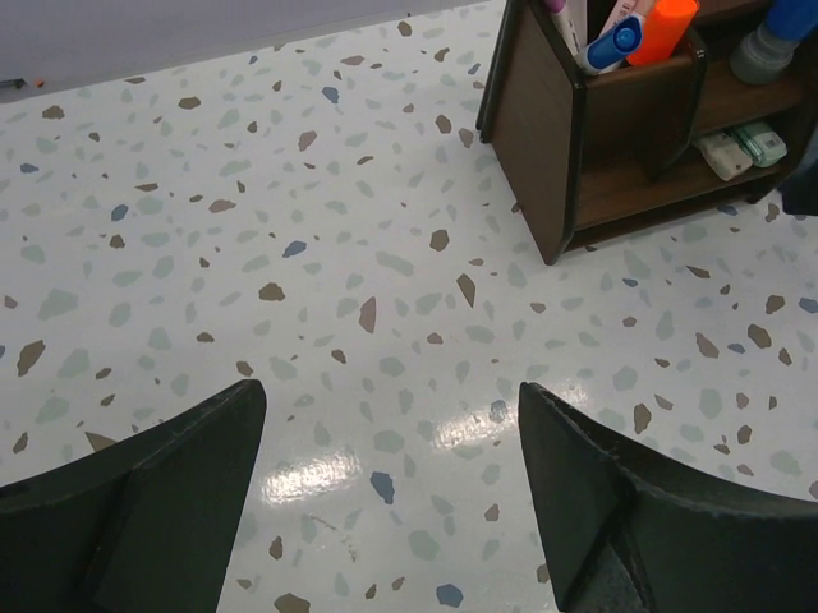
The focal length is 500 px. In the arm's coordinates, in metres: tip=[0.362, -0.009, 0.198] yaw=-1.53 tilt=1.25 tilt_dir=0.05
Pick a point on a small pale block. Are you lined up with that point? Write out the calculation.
Small pale block: pixel (724, 155)
Going straight down, the gripper lands at: (407, 464)
Gap right in the image ≈ 0.221 m
Gap up in the image ≈ 0.197 m
Image right, in the arm's axes = (cos(yaw), sin(yaw)) = (cos(-1.53), sin(-1.53)) = (0.041, -0.999)
Image up, in the arm's axes = (-sin(yaw), cos(yaw)) = (0.999, 0.041)
Move = gap right × image right + gap up × image up = 0.221 × (0.041, -0.999) + 0.197 × (0.999, 0.041) = (0.206, -0.213) m
Goal = tip + move = (0.362, -0.009) + (0.206, -0.213) = (0.568, -0.222) m
Length of the move = √(0.206² + (-0.213)²) = 0.296 m
Lined up (within 0.02 m)? 0.296 ≥ 0.02, so no
